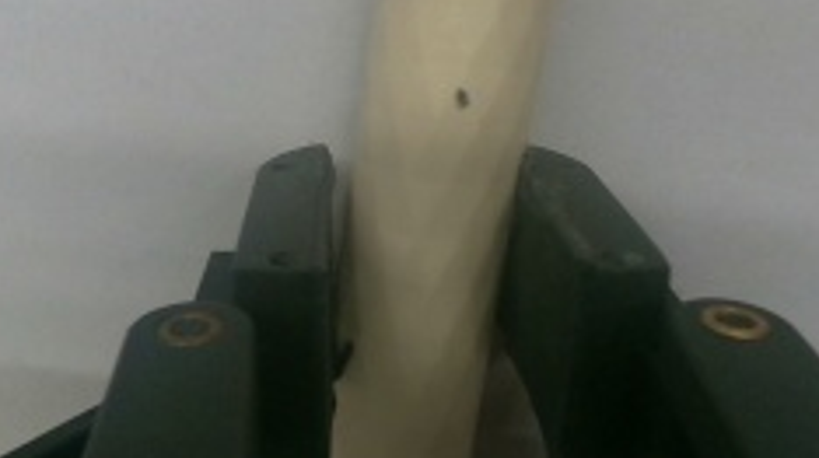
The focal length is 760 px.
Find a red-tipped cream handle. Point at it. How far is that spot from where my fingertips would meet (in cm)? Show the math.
Where the fingertips would meet: pixel (423, 260), depth ≈ 11.2 cm
Red-tipped cream handle: pixel (456, 148), depth ≈ 8.5 cm
Forward = object depth − fingertip depth = 8.5 − 11.2 = -2.7 cm
Right of the fingertips ≈ 0.2 cm
Down from the fingertips ≈ -1.4 cm
Straight-line distance = √(forward² + right² + down²) = √((-2.7)² + 0.2² + (-1.4)²) = 3.0 cm
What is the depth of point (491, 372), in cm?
10.1
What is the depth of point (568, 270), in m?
0.075
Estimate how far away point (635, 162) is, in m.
0.109
